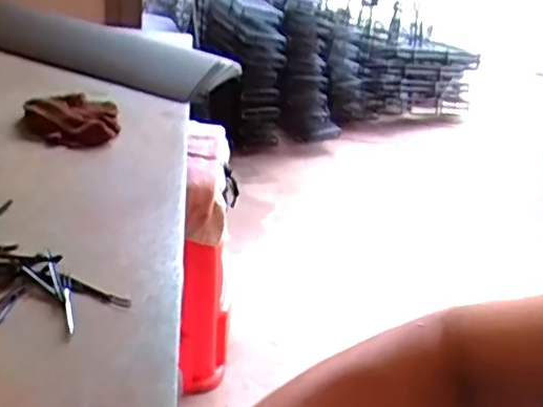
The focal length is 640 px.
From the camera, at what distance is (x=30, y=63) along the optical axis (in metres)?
1.133

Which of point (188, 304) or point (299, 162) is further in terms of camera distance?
point (299, 162)

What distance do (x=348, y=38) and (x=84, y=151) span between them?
1194 millimetres

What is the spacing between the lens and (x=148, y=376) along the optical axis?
56.8 cm

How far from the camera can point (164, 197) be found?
825 mm

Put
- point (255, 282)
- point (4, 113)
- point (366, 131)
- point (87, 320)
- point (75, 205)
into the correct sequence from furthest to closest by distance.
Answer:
point (366, 131), point (255, 282), point (4, 113), point (75, 205), point (87, 320)

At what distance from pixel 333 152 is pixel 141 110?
1.072 meters

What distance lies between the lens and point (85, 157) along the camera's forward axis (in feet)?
2.970

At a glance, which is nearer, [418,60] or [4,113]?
[4,113]

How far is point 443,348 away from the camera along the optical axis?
1.068ft

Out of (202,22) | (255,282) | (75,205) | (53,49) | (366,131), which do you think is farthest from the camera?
(366,131)

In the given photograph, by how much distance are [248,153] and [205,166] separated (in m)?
0.794

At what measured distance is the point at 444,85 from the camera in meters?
2.084

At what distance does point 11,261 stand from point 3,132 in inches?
12.97

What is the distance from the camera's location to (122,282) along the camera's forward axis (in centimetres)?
68.5

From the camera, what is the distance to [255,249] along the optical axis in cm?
173.4

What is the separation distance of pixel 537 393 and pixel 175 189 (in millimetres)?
611

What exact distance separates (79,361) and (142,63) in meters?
0.698

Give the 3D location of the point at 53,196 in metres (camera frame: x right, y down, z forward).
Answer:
(-0.277, -0.009, 0.810)

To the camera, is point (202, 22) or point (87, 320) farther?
point (202, 22)

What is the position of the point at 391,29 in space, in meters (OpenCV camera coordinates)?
(0.379, -0.550, 2.011)

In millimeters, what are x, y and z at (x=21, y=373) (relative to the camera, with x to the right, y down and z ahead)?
(-222, 152, 568)

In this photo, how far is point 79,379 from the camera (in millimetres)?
563
